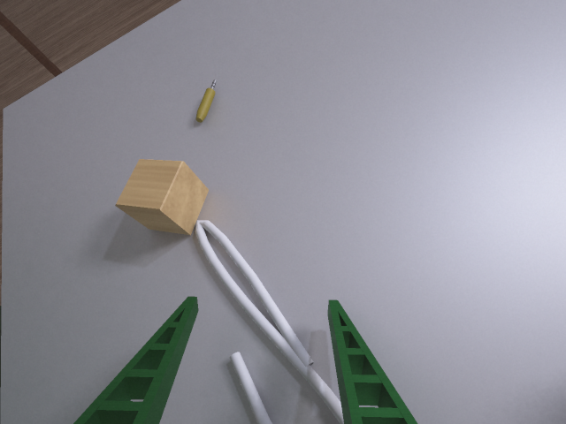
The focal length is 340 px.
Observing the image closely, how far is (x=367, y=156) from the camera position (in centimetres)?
22.9

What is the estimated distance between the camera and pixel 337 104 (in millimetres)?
260

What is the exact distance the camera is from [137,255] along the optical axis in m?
0.244

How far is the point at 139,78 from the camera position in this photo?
35.9cm

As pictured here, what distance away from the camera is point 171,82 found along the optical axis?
1.109 ft

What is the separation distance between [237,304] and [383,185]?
118mm

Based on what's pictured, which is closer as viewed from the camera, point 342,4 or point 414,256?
point 414,256

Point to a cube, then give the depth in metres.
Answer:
[164, 196], 0.212 metres

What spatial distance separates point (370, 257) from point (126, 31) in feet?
7.808

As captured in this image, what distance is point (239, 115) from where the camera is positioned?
11.26 inches

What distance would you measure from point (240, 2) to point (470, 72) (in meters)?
0.263

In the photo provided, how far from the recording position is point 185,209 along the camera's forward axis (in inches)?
9.06

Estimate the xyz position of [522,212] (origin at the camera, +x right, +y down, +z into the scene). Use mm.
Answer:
(131, 0, 184)

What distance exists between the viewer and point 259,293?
7.77 inches

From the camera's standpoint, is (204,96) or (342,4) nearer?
(204,96)

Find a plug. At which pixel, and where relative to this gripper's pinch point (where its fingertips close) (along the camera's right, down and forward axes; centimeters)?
(206, 102), offset (-5.7, -14.4, 12.1)

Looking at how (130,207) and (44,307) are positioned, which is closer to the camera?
(130,207)

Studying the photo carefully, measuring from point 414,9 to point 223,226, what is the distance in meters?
0.245

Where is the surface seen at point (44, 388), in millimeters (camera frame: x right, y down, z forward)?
(-152, 113, 214)
